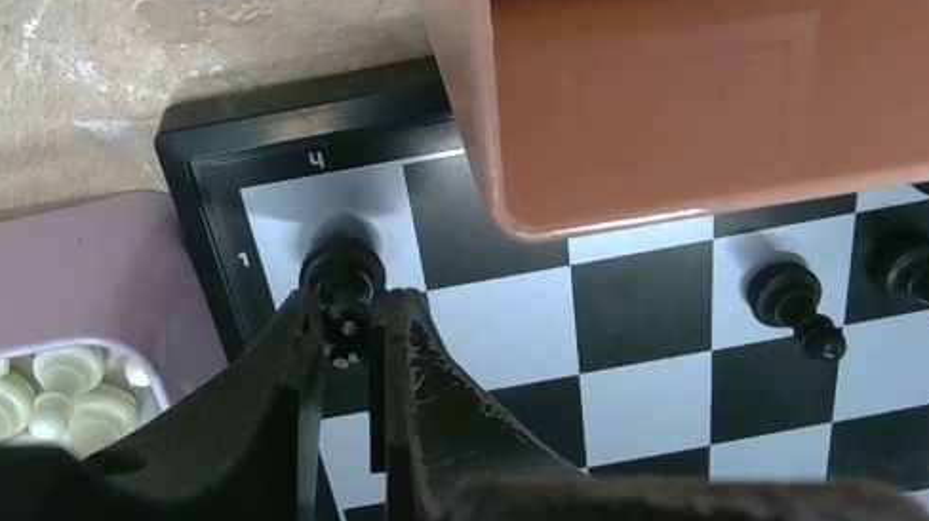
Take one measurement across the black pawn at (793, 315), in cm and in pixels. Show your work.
Real span ≈ 2.2 cm
Edges: (771, 264), (813, 358)
Span in the image = √((813 − 771)² + (358 − 264)²) = 103 px
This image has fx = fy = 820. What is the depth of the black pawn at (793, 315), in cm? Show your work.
Depth = focal length × real span / span in the image = 820 × 2.2 / 103 = 17.5 cm
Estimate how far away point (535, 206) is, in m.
0.089
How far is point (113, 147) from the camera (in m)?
0.174
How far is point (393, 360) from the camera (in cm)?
10.6
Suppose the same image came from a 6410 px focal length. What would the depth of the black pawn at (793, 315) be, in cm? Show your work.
Depth = focal length × real span / span in the image = 6410 × 2.2 / 103 = 136.9 cm
